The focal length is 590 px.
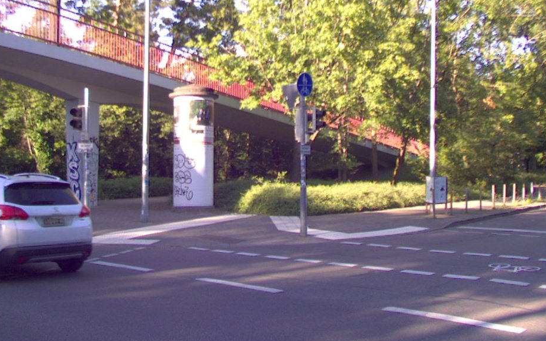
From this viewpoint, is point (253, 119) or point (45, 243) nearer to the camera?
point (45, 243)

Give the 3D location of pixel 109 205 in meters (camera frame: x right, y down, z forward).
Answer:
(-2.17, 0.45, 7.60)

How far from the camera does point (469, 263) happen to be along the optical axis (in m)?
11.0

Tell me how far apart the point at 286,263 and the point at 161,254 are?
2.63 meters

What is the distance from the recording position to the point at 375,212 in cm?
2192

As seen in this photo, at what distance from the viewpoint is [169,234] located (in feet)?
48.9

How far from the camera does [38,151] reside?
2925 cm

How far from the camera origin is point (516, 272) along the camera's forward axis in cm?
1015

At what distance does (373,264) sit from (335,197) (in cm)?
948

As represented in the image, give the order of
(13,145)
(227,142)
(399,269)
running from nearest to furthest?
(399,269)
(227,142)
(13,145)

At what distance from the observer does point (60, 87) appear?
2005 cm

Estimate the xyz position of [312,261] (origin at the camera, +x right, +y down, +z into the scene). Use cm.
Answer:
(71, 165, 1118)

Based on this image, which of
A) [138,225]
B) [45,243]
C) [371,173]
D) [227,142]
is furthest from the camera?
[371,173]

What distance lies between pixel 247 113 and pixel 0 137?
14819mm

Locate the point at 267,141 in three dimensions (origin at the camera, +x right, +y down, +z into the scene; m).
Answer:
(-0.42, -1.70, 35.47)

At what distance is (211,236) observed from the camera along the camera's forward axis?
48.3ft

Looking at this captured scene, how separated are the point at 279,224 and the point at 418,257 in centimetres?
591

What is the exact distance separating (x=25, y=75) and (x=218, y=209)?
795cm

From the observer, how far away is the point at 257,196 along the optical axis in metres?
19.8

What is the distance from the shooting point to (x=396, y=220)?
61.2 feet

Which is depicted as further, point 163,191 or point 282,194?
point 163,191

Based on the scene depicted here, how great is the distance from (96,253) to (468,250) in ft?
28.4

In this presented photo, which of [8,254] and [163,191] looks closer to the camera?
[8,254]
